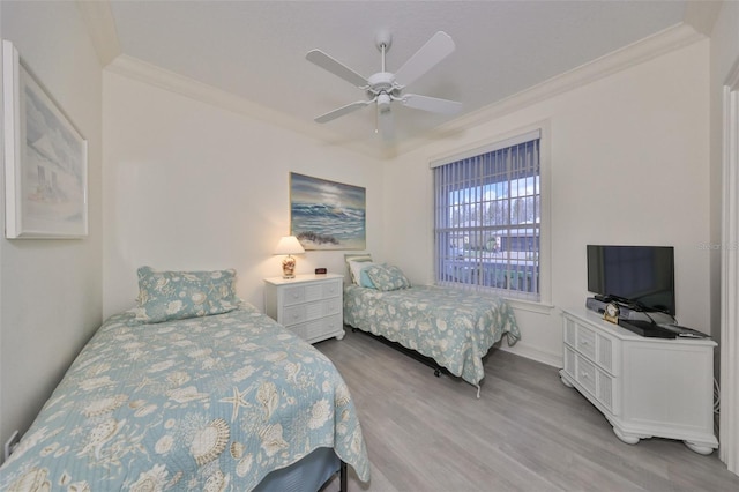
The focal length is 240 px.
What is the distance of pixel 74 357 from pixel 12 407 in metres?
0.69

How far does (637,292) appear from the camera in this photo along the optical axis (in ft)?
5.83

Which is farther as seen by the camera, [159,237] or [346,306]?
[346,306]

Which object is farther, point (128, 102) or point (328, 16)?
point (128, 102)

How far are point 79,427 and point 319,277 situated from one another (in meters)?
2.20

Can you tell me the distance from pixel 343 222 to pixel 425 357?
2110 millimetres

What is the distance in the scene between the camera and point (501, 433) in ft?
5.17

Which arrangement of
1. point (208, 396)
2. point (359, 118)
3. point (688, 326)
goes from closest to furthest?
point (208, 396) < point (688, 326) < point (359, 118)

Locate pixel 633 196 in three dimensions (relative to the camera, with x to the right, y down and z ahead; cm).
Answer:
(218, -40, 200)

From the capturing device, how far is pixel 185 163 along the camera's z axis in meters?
2.33

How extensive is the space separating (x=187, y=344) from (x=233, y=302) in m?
0.71

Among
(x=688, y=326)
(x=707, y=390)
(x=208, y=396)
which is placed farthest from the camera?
(x=688, y=326)

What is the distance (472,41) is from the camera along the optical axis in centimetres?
184

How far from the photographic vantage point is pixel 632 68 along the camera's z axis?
1991 millimetres

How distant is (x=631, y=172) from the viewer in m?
2.01

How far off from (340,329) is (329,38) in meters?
2.86

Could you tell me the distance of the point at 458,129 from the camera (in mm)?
3135

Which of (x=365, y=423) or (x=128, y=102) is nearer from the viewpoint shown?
(x=365, y=423)

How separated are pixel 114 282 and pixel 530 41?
3834 mm

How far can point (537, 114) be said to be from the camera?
2.52 metres

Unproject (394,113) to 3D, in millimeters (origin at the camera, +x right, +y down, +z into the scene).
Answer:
(294, -1566, 2877)

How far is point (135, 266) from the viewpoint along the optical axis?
2.10 m

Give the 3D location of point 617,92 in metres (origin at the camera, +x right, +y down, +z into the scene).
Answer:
(2.10, -1.30, 2.06)
